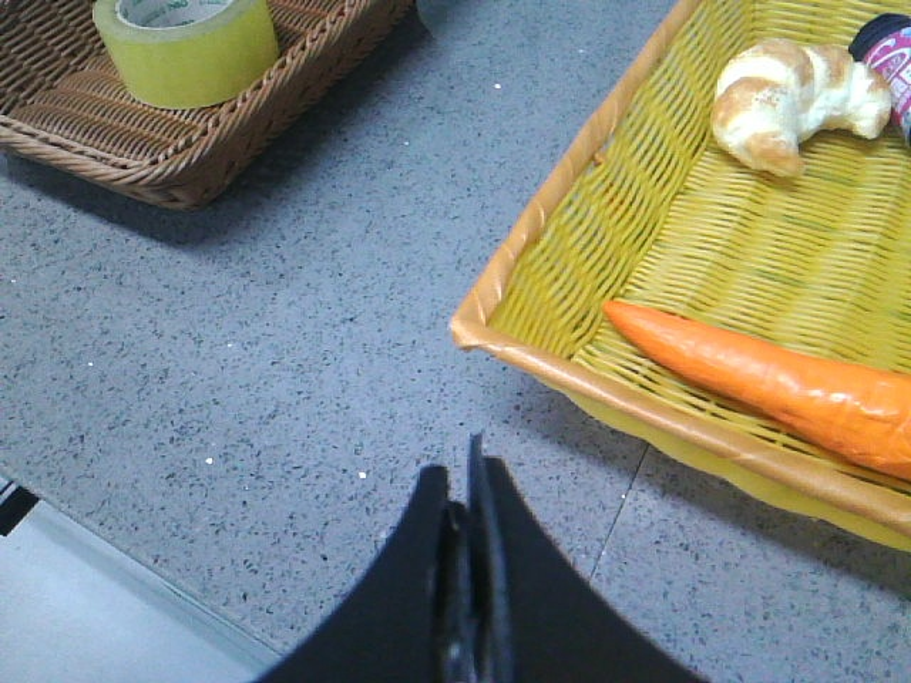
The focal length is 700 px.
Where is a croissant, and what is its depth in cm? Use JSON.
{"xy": [797, 90], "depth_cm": 39.0}
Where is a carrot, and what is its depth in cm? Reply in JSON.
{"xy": [770, 376], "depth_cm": 28.8}
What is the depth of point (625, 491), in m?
0.307
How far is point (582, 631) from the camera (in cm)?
6.8
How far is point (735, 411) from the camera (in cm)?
31.1
